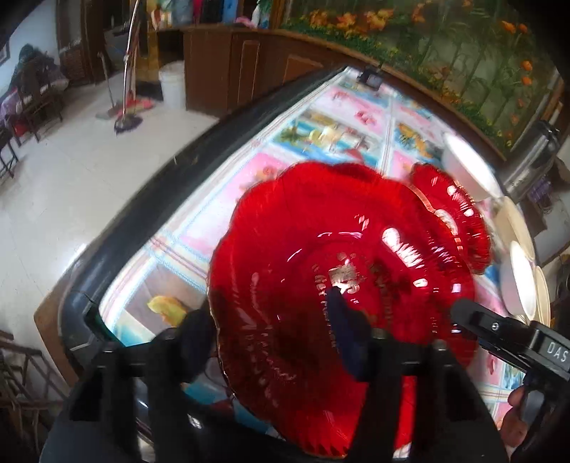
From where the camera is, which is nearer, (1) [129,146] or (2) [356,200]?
(2) [356,200]

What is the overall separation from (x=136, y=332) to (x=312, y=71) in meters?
0.577

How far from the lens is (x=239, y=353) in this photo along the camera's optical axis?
0.286 ft

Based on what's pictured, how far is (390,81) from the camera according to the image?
89.1 cm

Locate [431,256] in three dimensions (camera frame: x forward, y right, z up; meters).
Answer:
(0.165, 0.146, -0.021)

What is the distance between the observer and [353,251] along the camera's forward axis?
0.174 m

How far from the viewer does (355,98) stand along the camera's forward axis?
0.364 meters

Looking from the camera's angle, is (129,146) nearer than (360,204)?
No

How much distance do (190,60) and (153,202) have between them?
1.595 metres

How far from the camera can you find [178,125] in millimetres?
1393

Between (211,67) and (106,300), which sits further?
(211,67)

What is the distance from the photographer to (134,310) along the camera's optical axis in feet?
0.393

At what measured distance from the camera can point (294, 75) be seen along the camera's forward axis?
114.1 cm

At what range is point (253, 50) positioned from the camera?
1028 mm

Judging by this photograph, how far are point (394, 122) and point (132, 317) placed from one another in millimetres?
488

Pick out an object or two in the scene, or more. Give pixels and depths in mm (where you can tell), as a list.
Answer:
- large red scalloped plate (321, 256): 166 mm
- mop (125, 107): 1301 mm
- steel thermos (534, 157)

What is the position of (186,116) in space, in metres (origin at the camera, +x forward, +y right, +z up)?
(1.458, -0.684, 0.915)

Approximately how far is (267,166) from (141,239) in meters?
0.135
